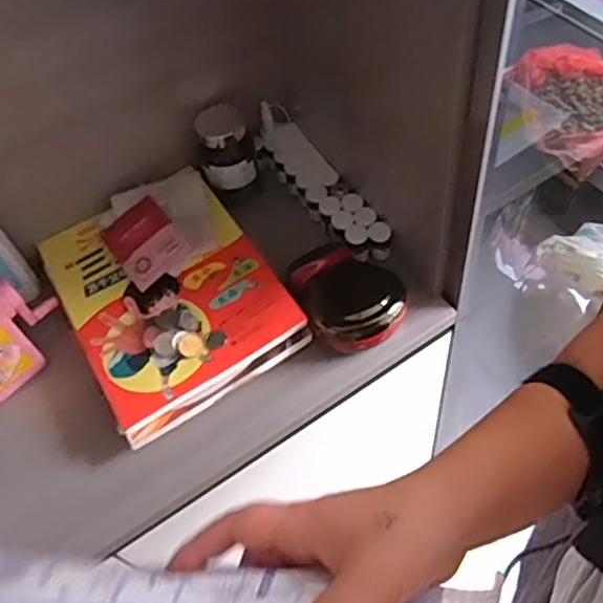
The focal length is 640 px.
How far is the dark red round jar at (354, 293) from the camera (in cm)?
57.7
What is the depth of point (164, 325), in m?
0.57
